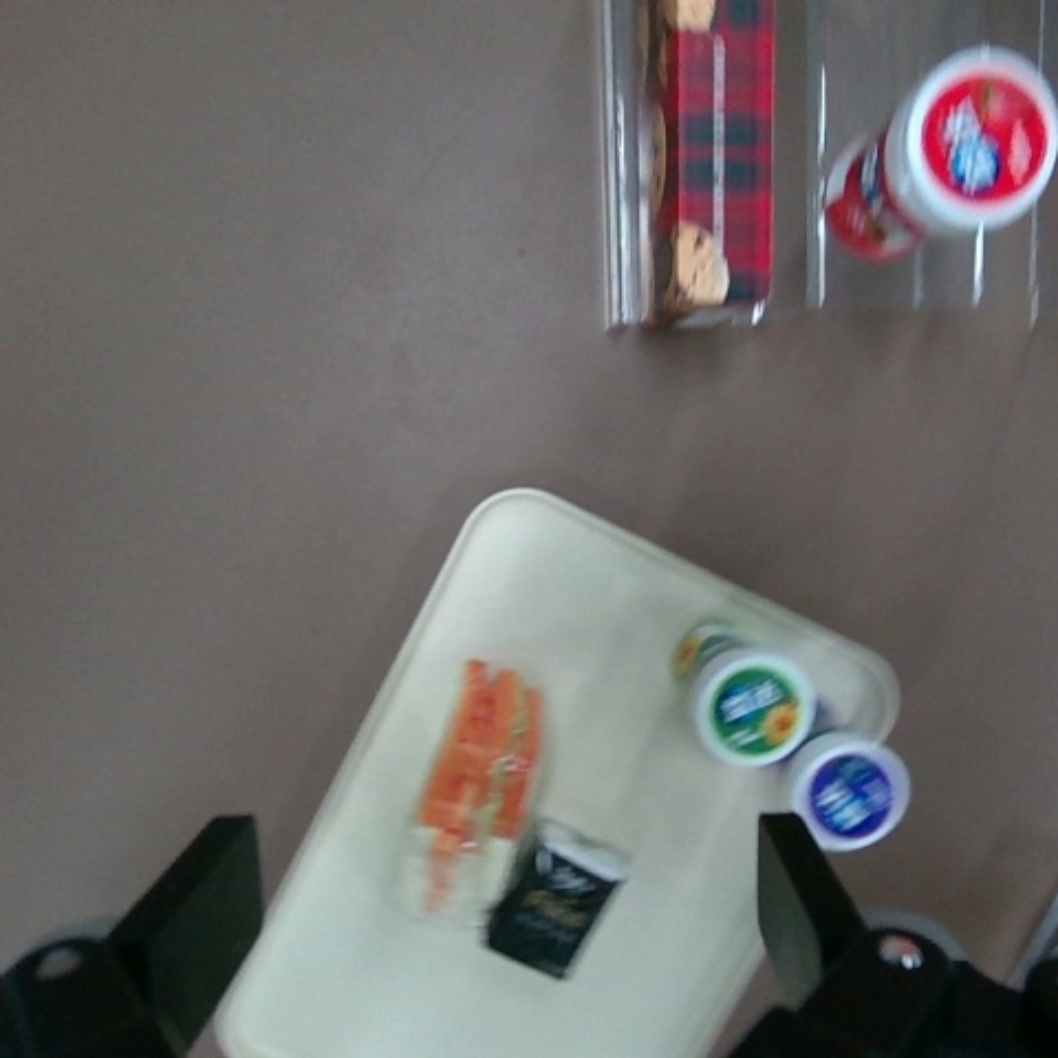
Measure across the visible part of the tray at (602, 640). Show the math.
Actual span ≈ 27.1 cm
Edges: (349, 752), (758, 960)
Span in pixels = √((758 - 349)² + (960 - 752)²) = 459 px
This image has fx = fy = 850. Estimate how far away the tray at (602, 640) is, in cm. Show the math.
Depth = focal length · actual span / span in pixels = 850 · 27.1 / 459 = 50.2 cm
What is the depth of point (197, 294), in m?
0.440
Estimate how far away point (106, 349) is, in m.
0.441
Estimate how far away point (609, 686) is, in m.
0.477
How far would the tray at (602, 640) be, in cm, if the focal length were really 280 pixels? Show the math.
Depth = focal length · actual span / span in pixels = 280 · 27.1 / 459 = 16.5 cm
